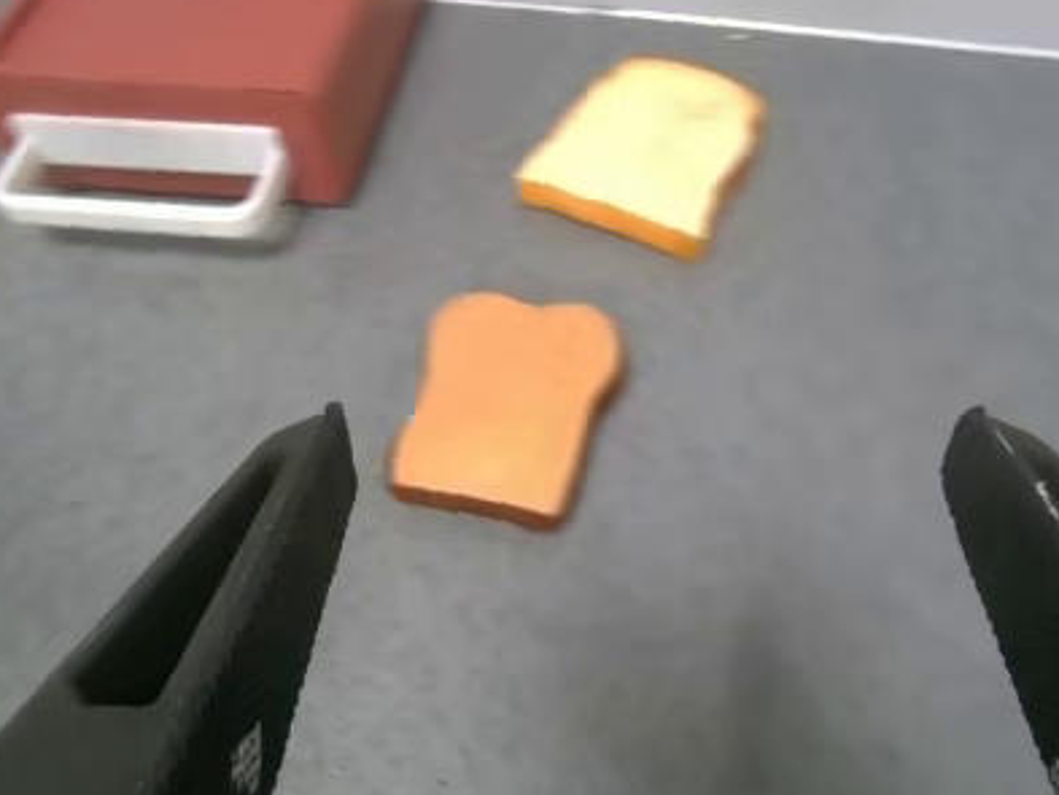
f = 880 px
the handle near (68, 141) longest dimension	6 inches.
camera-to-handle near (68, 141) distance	18 inches.
